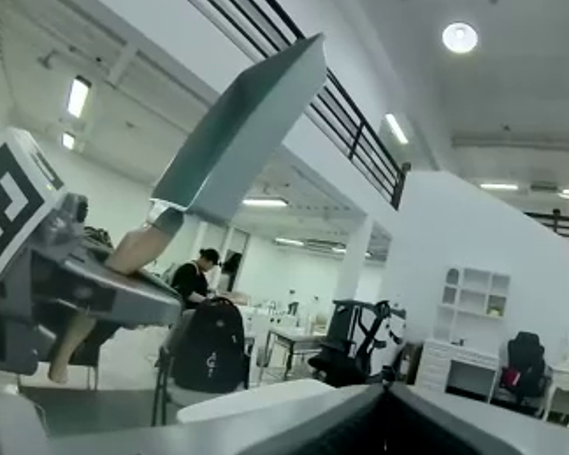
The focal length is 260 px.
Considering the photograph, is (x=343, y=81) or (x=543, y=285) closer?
(x=543, y=285)

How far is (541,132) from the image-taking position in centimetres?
413.1

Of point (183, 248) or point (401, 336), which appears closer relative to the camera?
point (401, 336)

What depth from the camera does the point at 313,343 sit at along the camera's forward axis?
3055 millimetres

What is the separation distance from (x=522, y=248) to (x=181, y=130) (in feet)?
16.814

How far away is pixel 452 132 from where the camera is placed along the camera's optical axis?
19.168 ft

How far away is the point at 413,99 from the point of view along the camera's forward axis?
4.558 m

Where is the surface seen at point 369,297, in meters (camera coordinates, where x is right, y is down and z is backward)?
(2.077, 1.791, -6.333)

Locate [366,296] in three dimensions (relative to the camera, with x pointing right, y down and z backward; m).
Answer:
(2.006, 1.758, -6.412)

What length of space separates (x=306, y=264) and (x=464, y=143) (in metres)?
5.565

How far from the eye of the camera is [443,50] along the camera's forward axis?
161.39 inches

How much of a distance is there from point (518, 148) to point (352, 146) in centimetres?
501.3

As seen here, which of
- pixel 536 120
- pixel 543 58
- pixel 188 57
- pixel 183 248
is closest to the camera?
pixel 188 57

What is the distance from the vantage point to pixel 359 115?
3684 mm

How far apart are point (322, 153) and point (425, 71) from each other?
3.662m

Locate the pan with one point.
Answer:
[244, 134]

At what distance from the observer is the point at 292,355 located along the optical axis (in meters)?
2.973

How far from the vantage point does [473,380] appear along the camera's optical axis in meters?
2.575
